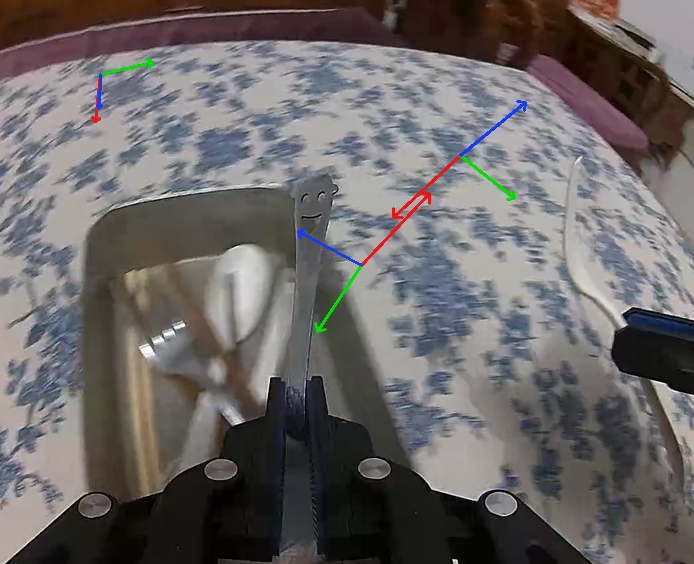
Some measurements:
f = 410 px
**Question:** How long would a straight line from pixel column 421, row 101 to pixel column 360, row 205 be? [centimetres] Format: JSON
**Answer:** {"value_cm": 22.8}

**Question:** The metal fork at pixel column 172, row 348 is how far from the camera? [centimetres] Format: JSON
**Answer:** {"value_cm": 18.8}

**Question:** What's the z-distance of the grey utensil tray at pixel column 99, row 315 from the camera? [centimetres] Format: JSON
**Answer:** {"value_cm": 17.5}

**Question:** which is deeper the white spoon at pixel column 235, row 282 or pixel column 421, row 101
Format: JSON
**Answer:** {"value": "pixel column 421, row 101"}

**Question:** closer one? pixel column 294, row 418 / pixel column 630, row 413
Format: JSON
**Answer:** {"value": "pixel column 294, row 418"}

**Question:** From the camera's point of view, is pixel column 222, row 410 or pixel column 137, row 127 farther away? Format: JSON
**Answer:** {"value": "pixel column 137, row 127"}

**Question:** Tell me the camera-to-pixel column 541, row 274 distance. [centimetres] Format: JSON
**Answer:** {"value_cm": 30.6}

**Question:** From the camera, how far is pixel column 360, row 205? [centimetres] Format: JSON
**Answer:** {"value_cm": 30.8}

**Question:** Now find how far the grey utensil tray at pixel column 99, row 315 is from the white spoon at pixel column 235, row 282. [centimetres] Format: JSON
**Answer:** {"value_cm": 7.9}

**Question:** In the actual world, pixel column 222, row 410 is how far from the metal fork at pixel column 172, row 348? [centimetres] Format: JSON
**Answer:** {"value_cm": 4.3}

